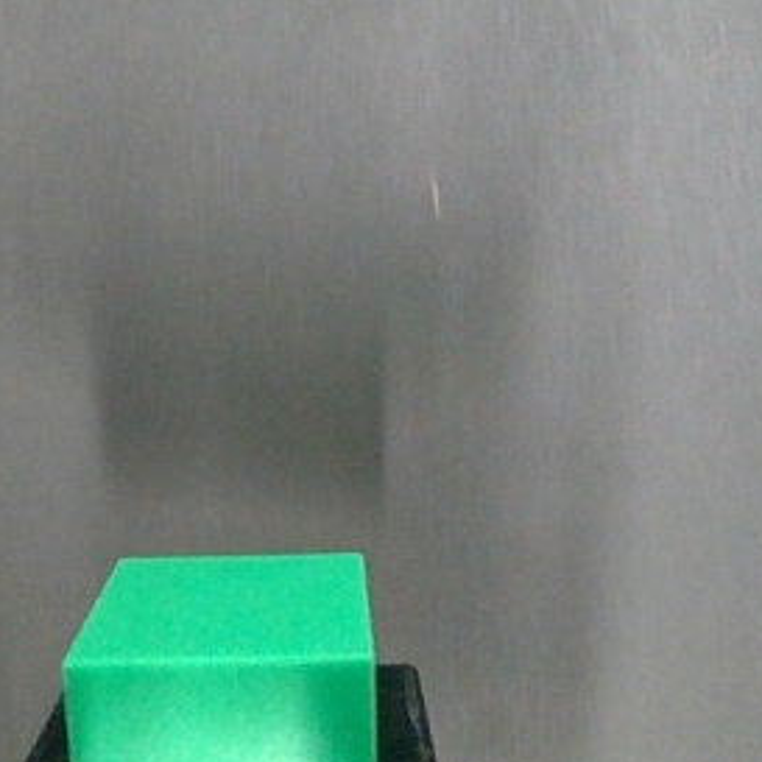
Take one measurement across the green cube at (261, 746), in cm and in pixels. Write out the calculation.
Physical size ≈ 3.6 cm
Opposite edges: (72, 751), (376, 744)
Size in the image = √((376 − 72)² + (751 − 744)²) = 304 px
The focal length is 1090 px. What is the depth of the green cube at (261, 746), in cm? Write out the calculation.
Distance from the camera = focal length × physical size / size in the image = 1090 × 3.6 / 304 = 12.9 cm
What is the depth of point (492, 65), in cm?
18.1
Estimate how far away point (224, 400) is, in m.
0.194
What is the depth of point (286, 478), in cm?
19.5
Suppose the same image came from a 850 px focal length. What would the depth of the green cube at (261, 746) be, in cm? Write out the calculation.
Distance from the camera = focal length × physical size / size in the image = 850 × 3.6 / 304 = 10.1 cm
